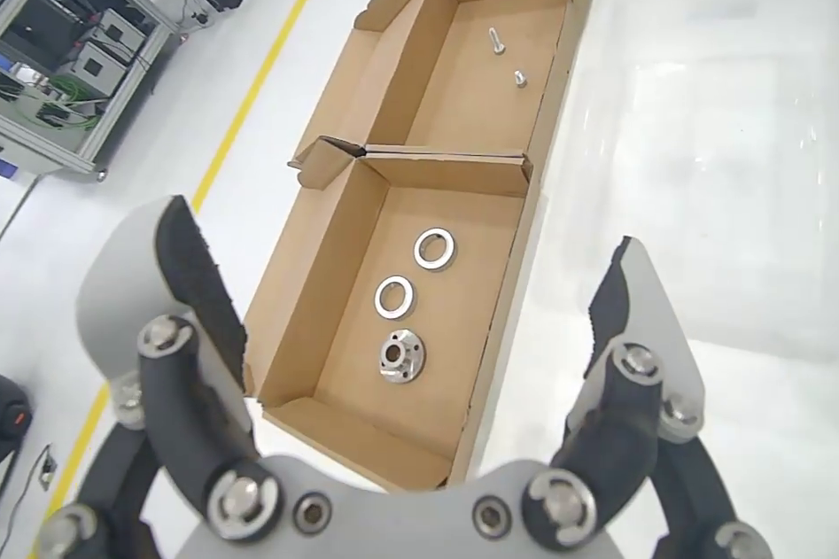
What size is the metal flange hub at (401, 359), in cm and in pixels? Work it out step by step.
Actual size ~ 5.6 cm
Opposite edges: (398, 383), (406, 329)
Apparent size = sqrt((406 - 398)**2 + (383 - 329)**2) = 55 px
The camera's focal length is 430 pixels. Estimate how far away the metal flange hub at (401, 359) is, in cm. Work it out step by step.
Depth = focal length * actual size / apparent size = 430 * 5.6 / 55 = 43.8 cm
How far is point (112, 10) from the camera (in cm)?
264.1
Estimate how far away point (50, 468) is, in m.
1.748
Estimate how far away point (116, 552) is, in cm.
6.3
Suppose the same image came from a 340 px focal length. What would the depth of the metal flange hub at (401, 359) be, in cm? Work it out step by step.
Depth = focal length * actual size / apparent size = 340 * 5.6 / 55 = 34.6 cm
